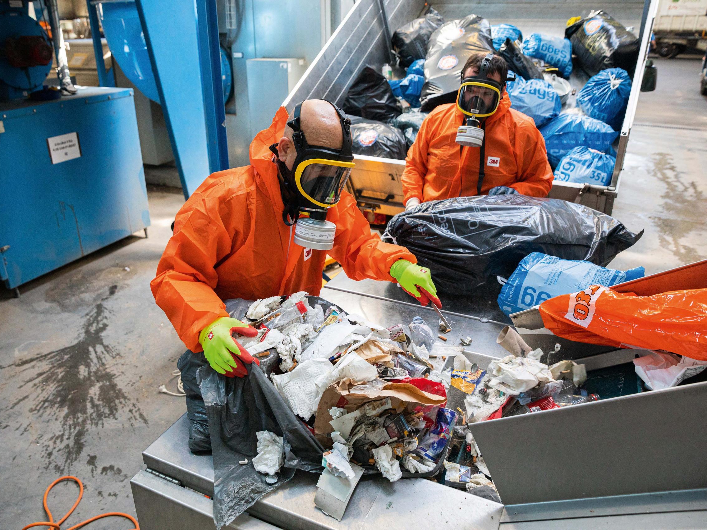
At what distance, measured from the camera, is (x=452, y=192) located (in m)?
2.76

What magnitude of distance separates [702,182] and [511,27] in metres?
3.16

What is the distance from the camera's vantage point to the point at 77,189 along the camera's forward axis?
4042 mm

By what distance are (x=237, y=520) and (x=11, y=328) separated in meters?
2.90

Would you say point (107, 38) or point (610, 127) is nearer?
point (610, 127)

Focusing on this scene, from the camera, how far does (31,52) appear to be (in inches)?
146

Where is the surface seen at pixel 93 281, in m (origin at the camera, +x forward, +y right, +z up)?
(4.03, -2.05, -0.13)

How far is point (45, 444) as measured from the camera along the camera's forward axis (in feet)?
8.16

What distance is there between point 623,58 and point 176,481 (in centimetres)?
442

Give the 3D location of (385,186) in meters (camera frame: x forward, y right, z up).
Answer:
(3.58, 0.22, 0.55)

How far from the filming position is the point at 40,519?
211 cm

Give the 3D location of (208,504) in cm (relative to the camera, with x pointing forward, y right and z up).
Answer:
(133, -37, -62)

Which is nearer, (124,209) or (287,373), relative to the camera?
(287,373)

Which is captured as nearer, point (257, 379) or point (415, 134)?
point (257, 379)

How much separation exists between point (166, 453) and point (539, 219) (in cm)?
161

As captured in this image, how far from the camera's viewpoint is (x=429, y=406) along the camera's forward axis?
1396 millimetres

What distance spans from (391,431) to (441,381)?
9.6 inches

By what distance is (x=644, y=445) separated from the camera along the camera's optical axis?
1.05 meters

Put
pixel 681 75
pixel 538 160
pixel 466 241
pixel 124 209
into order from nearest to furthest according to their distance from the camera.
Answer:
pixel 466 241 < pixel 538 160 < pixel 124 209 < pixel 681 75

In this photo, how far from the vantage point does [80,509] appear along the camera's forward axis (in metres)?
2.16

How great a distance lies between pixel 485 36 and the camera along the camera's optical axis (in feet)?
13.7

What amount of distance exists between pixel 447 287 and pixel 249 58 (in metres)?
4.49

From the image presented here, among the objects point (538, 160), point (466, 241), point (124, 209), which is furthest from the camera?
point (124, 209)
